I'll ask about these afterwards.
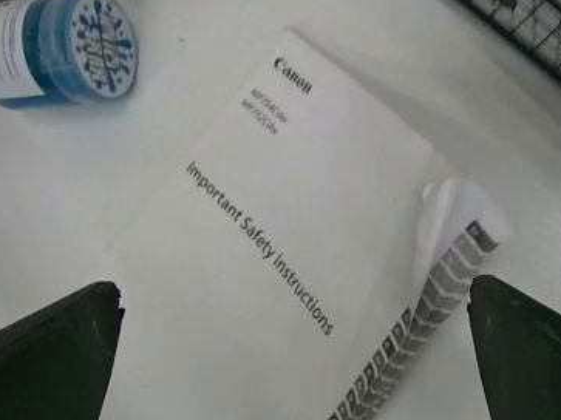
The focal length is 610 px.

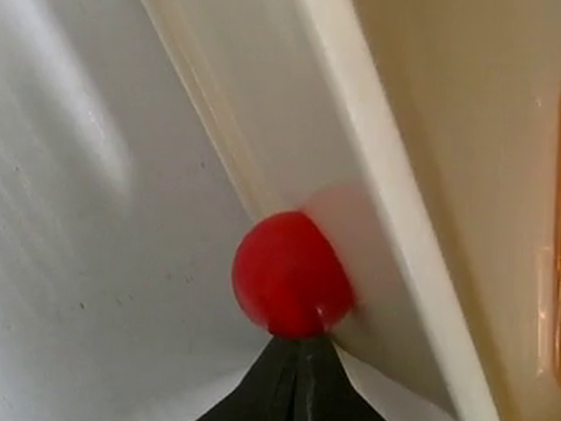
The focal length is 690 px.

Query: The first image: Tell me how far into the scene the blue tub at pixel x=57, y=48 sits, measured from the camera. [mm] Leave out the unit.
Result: 331
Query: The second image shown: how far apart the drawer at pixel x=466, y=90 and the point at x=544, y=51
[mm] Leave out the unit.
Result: 21
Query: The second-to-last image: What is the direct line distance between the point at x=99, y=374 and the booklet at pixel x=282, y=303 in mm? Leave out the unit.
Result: 193
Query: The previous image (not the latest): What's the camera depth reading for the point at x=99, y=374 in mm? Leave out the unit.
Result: 137
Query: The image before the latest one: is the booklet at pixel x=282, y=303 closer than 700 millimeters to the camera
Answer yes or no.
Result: yes
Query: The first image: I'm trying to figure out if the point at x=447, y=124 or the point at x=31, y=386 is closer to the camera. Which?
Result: point at x=31, y=386
